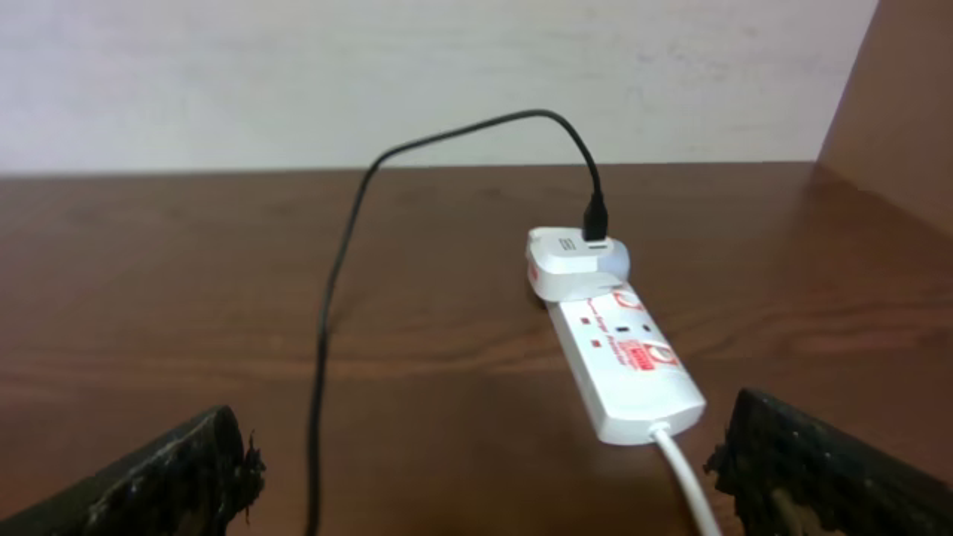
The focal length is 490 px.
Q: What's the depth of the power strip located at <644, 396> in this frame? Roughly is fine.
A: 27 centimeters
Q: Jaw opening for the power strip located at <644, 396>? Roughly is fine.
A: 7 centimeters
